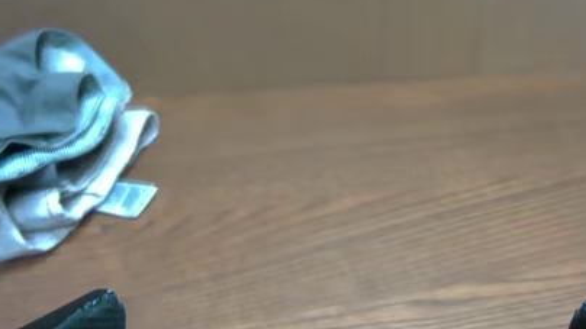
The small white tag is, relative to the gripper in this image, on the left.
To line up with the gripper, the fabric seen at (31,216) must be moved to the right in this image.
